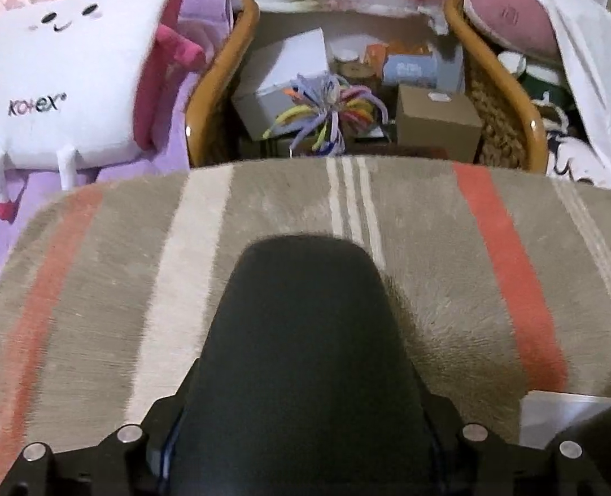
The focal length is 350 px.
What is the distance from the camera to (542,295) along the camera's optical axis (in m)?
0.17

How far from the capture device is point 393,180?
0.23 m

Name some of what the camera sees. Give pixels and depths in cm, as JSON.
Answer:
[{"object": "striped table cloth", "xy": [126, 290], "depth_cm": 18.1}, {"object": "white plush cushion", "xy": [62, 75], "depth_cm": 33.1}]

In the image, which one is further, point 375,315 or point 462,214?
point 462,214

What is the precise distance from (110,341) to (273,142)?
1.292 ft

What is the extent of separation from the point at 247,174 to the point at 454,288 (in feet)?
0.51

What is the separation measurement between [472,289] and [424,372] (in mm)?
59

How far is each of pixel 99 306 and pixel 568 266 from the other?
0.988ft

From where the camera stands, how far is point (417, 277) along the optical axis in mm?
184

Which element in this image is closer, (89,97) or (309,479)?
(309,479)

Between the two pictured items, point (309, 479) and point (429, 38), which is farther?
point (429, 38)

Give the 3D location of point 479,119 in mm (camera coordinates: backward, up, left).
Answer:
(-530, 231, -305)

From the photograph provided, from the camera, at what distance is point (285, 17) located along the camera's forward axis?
66.1 cm

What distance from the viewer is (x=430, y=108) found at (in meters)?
0.55

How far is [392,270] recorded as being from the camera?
0.19 m

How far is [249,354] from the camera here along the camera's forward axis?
89 millimetres

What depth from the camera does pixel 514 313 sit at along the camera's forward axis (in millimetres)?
168

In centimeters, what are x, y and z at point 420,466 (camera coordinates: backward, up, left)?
(-6.5, -4.9, -2.7)
